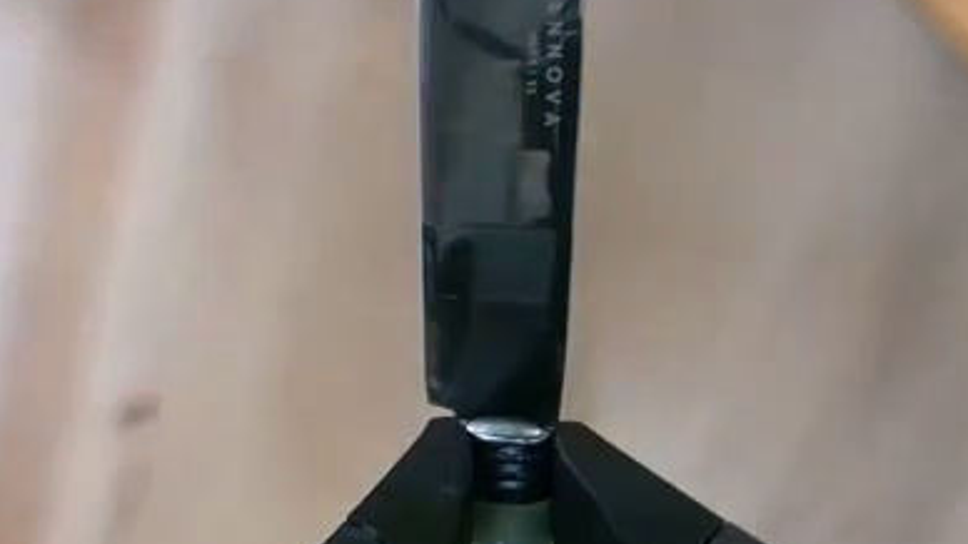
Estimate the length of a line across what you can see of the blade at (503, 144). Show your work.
Physical size: about 1.7 cm
Opposite edges: (422, 144), (575, 144)
Apparent size = 575 - 422 = 153 px
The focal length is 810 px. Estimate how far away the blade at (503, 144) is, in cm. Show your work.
Depth = focal length * physical size / apparent size = 810 * 1.7 / 153 = 9.0 cm
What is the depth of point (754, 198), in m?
0.14
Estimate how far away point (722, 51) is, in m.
0.14
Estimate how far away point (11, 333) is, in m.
0.18
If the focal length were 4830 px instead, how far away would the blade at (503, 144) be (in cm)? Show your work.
Depth = focal length * physical size / apparent size = 4830 * 1.7 / 153 = 53.7 cm
